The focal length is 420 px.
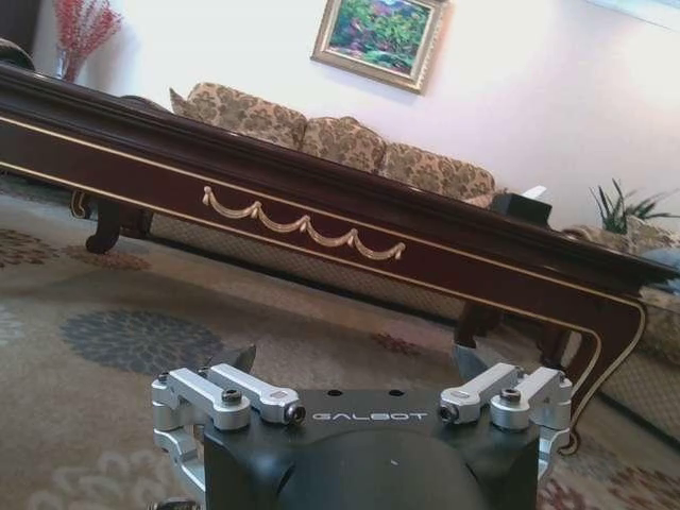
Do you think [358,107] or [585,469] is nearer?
[585,469]

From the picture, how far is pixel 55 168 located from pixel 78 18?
237.2 centimetres

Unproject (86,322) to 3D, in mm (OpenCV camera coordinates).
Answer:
(-582, 151, 969)

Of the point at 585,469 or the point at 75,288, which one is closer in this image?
the point at 585,469

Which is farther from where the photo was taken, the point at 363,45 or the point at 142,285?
the point at 363,45

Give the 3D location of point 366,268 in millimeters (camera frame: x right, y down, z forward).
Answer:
(69, 23, 936)

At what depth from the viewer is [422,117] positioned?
2924 mm

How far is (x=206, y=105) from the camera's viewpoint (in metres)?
2.55

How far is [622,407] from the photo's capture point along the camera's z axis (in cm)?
155.6

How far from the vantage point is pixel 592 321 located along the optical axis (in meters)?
0.97

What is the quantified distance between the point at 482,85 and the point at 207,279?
2.37 m

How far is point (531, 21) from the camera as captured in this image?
2.87 meters

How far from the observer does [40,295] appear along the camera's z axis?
1.04 meters

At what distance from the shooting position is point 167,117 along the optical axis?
32.66 inches

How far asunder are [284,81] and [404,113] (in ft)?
2.83

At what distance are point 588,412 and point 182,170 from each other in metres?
1.46

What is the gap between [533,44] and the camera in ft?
9.48

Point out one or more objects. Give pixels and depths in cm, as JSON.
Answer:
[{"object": "table", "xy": [320, 203], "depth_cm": 90.4}]
